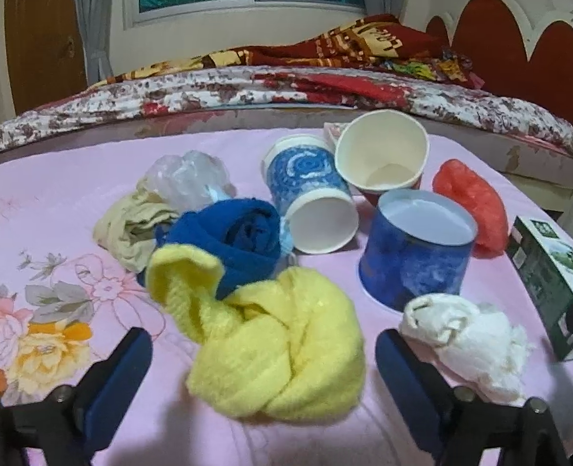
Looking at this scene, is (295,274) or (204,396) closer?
(204,396)

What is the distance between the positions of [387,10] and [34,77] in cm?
264.6

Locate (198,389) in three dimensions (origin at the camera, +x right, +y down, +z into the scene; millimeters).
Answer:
(-35, 63, 106)

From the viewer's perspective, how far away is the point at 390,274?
0.174 meters

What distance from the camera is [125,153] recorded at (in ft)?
1.436

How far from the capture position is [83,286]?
0.184 metres

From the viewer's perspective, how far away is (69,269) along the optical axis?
0.198 m

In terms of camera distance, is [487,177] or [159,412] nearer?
[159,412]

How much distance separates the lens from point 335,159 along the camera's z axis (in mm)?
234

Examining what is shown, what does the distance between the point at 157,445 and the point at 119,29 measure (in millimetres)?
2336

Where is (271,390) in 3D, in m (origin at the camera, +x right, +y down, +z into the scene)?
(-0.005, 0.057, 0.098)

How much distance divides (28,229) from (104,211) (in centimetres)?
10.3

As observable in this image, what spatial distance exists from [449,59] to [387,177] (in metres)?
1.486

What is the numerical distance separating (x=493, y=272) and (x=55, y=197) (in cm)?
49.6

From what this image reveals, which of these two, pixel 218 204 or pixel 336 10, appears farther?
pixel 336 10

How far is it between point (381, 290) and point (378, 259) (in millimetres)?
20

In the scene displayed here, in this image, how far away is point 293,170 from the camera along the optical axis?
220mm

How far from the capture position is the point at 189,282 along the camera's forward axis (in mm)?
105

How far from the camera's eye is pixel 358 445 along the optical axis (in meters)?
0.108

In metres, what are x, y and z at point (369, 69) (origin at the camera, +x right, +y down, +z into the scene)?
(0.411, -0.783, 1.238)

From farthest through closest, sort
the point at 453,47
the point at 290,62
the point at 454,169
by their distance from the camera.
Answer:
the point at 453,47 > the point at 290,62 > the point at 454,169

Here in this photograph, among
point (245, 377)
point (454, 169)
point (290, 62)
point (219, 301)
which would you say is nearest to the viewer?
point (245, 377)

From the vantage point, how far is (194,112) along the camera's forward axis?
539 millimetres
